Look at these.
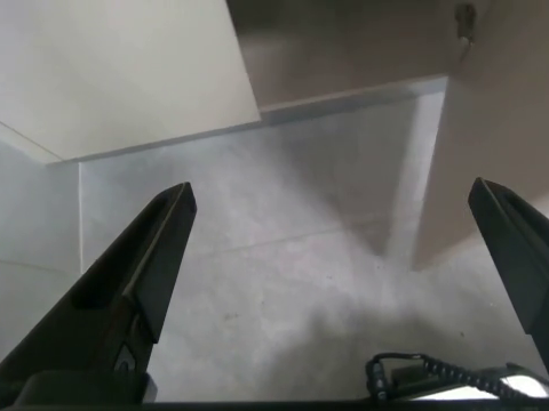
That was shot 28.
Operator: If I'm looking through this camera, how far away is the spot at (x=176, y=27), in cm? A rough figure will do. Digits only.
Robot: 46
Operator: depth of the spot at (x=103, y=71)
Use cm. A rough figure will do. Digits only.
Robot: 51
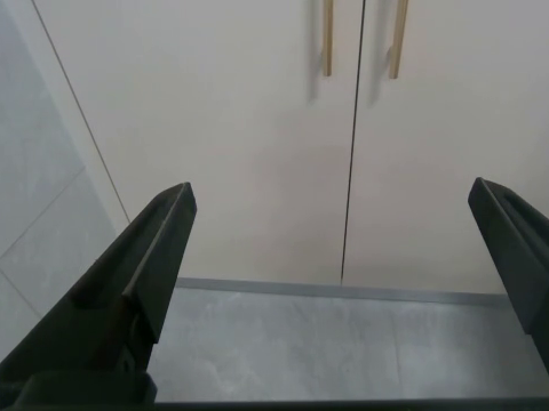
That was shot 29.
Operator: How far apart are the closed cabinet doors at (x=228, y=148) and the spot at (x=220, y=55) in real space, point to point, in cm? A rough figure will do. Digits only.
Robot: 13
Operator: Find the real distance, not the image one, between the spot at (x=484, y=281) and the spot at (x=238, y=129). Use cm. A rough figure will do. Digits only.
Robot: 52
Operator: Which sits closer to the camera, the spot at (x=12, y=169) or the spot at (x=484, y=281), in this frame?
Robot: spot at (x=12, y=169)
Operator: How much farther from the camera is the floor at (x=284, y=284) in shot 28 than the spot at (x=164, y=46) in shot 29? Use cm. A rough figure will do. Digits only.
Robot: 28
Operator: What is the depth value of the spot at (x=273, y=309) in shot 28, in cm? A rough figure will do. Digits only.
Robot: 74
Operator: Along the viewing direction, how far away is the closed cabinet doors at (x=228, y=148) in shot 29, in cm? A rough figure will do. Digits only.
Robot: 55
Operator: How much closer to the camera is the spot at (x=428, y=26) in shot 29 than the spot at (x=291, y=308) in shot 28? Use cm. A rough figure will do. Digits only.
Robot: 34
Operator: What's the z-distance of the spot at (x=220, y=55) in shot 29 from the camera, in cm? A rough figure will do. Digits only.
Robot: 46
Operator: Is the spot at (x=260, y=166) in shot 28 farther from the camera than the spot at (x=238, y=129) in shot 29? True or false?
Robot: true
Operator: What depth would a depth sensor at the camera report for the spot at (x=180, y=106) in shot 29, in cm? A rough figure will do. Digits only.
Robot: 52
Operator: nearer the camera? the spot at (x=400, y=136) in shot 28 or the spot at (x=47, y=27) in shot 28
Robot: spot at (x=47, y=27) in shot 28
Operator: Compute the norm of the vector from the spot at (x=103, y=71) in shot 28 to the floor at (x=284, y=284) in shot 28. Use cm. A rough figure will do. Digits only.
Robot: 48
